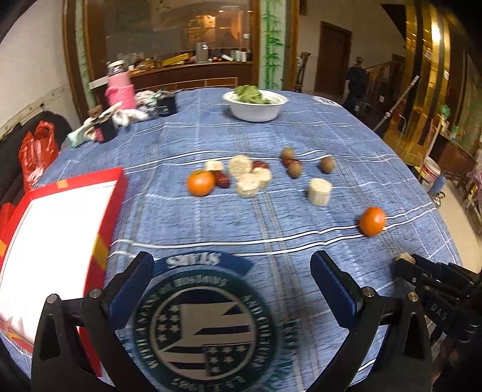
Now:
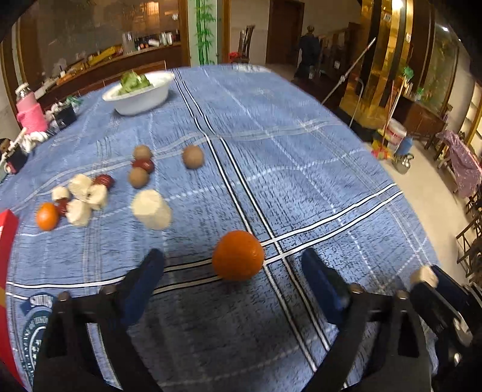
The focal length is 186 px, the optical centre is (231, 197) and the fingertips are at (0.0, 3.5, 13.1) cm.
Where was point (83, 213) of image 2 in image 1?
[258, 185]
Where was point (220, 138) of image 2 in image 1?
[335, 156]
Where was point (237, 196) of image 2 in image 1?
[357, 194]
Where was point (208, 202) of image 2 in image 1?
[343, 195]
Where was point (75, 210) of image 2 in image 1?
[249, 181]
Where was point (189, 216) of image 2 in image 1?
[335, 201]
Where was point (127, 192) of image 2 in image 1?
[285, 178]
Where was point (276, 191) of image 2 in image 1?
[375, 194]
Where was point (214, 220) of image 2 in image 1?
[350, 205]
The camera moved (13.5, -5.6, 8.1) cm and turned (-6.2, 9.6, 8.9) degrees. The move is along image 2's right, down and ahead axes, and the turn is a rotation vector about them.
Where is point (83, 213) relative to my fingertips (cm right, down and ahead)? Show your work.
Match in image 1: (258, 185)
Lens distortion: too large to triangulate
Estimated depth ≈ 14.0 cm
Right of the camera ≈ -14.6 cm
Down from the camera ≈ 1.5 cm
From the fingertips = (right, down, depth) − fingertips = (-14.6, 1.5, 14.0) − (0.0, 3.5, 13.1) = (-14.6, -2.0, 0.9) cm
Would closing now pinch that exact spot? no
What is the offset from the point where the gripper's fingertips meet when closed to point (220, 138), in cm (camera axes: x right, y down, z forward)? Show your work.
Match in image 1: (335, 156)
Lens distortion: too large to triangulate
Estimated depth ≈ 22.5 cm
Right of the camera ≈ -1.5 cm
Down from the camera ≈ -7.4 cm
From the fingertips = (right, down, depth) − fingertips = (-1.5, -7.4, 22.5) − (0.0, 3.5, 13.1) = (-1.5, -10.9, 9.4) cm
Would closing now pinch that exact spot? no
